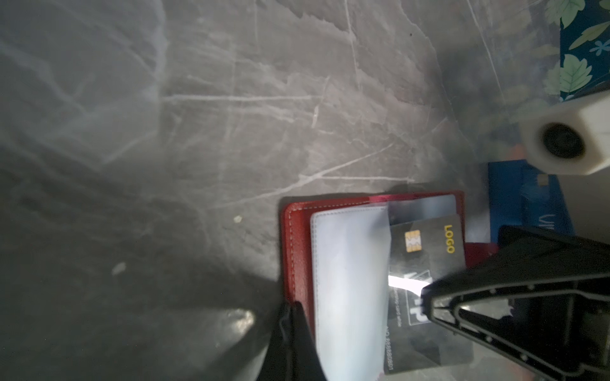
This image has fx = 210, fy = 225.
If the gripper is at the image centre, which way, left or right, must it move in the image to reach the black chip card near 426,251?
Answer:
right
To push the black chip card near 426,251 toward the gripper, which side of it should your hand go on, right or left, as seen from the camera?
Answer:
right
